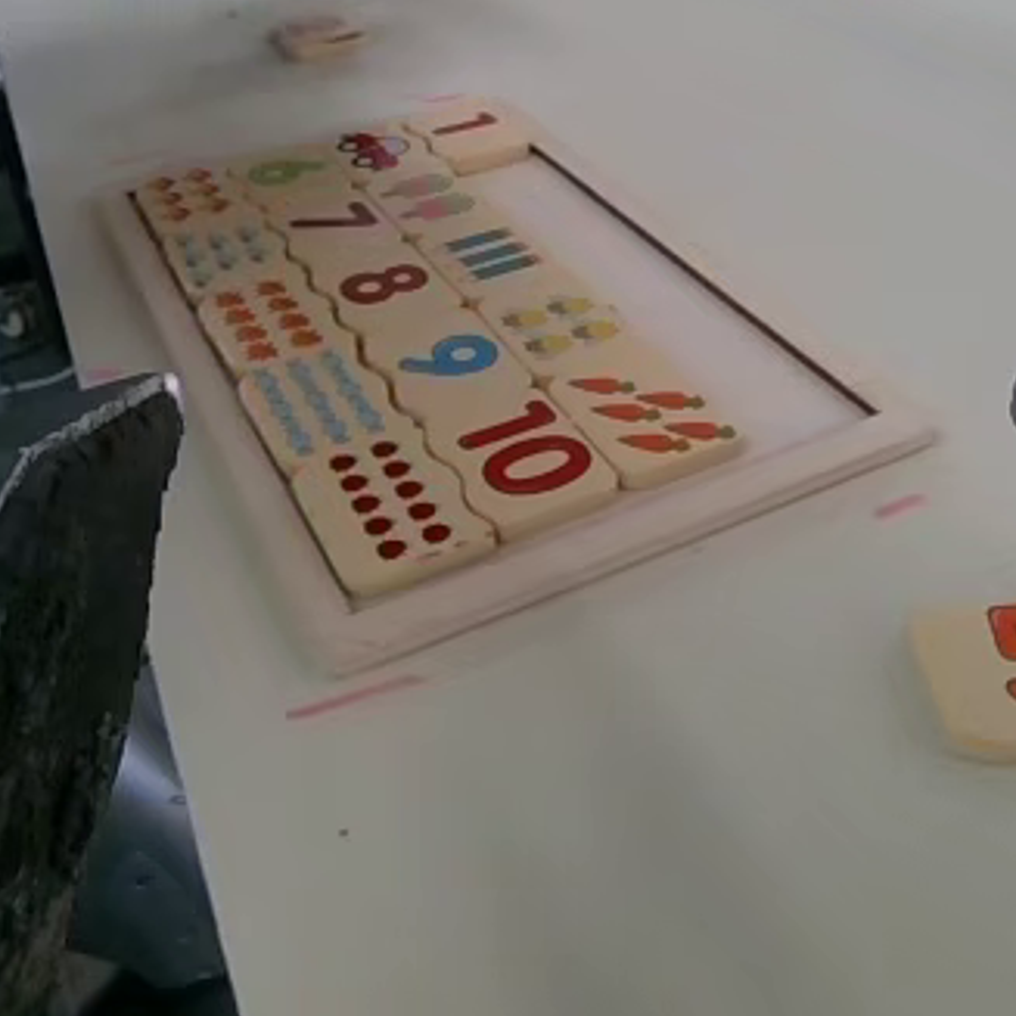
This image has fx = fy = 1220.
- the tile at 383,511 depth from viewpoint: 22.2 centimetres
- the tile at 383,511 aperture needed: 2.8 centimetres
